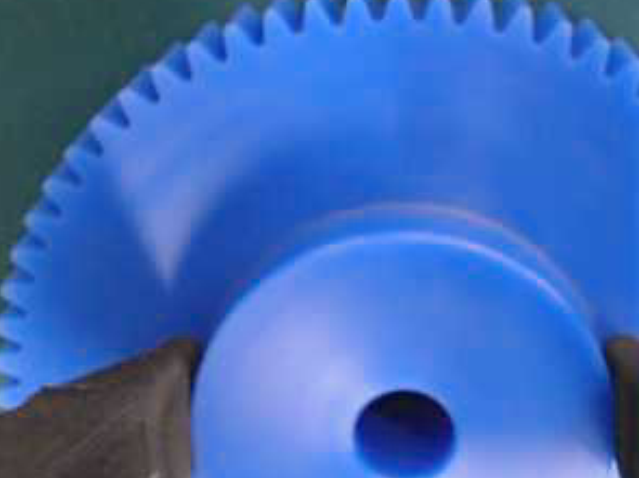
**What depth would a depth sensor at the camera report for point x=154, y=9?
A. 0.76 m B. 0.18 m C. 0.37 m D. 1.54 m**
B

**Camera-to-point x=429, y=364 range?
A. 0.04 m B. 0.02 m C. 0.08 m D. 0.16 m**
D

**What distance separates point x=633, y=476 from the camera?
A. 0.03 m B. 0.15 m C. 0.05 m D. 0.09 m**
B

